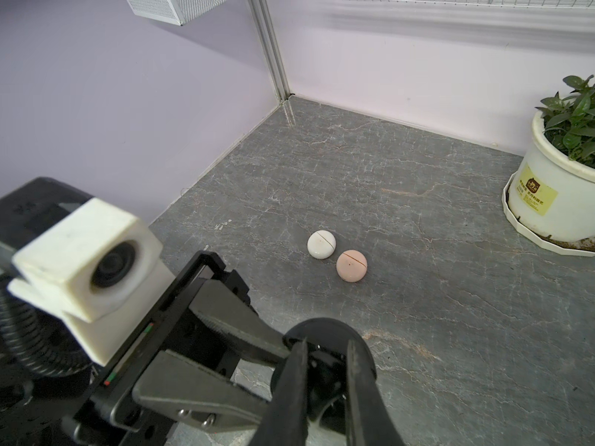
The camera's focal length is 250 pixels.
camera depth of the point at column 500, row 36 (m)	0.377
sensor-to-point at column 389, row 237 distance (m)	0.423
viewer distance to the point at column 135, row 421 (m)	0.133
